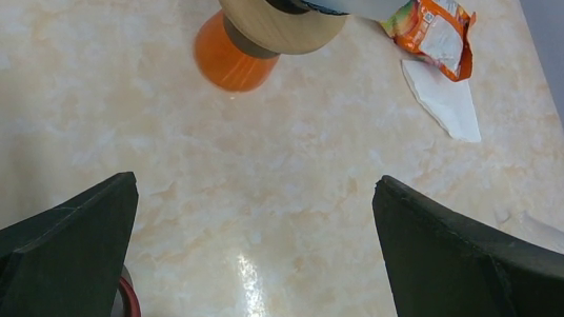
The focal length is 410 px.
What is the Euclidean distance from the gripper fingertips to the orange carafe (centimetres)? Number only.
=> 27.3
